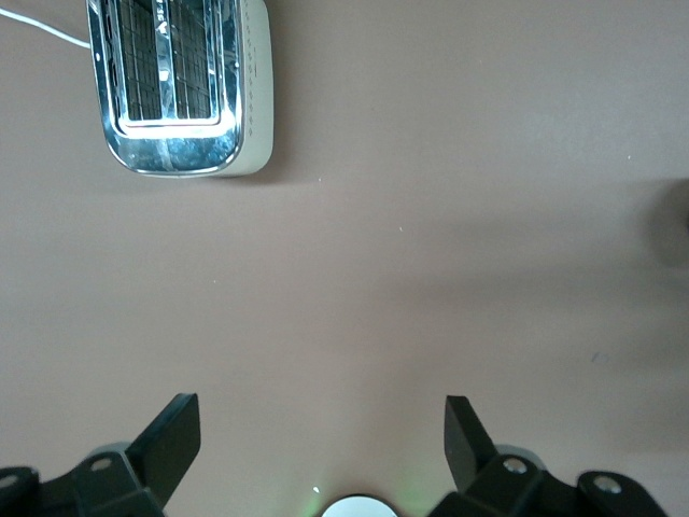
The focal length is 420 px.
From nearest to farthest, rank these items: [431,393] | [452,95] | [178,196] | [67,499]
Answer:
[67,499] < [452,95] < [178,196] < [431,393]

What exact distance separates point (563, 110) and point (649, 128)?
0.411ft

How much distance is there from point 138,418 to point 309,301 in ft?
1.17

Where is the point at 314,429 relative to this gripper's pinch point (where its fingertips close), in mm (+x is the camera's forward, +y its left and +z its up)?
(522, 44, -212)

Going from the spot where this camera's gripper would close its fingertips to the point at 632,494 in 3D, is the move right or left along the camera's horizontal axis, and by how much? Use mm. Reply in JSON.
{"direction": "right", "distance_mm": 73}

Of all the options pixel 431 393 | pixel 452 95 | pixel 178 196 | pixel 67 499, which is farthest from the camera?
pixel 431 393

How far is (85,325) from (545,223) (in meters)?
0.73

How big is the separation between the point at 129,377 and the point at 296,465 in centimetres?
31.2

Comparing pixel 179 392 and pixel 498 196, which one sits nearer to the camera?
pixel 498 196

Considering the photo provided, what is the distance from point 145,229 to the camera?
0.63m

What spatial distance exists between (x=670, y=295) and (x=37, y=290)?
97.8cm

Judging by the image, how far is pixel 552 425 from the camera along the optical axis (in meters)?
0.67

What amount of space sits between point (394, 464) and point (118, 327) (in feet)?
1.65

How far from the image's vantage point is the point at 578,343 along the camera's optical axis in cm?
64.5

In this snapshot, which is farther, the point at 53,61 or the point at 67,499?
the point at 53,61

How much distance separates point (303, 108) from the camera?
587mm

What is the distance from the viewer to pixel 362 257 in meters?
0.63

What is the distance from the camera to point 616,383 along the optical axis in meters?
0.66

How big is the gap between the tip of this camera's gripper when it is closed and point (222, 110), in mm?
357

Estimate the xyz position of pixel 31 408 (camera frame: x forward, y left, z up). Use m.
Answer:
(0.692, 0.529, -0.243)

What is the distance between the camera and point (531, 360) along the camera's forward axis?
0.65m

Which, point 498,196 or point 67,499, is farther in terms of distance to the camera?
point 498,196

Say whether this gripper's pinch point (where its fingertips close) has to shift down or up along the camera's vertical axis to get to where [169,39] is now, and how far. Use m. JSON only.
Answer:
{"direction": "up", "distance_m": 0.288}

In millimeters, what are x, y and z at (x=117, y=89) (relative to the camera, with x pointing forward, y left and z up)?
(424, 236, 178)

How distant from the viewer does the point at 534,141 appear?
58.8 cm

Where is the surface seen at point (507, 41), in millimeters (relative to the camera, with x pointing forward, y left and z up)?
(563, -217, 302)

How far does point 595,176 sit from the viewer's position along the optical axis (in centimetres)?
59.5
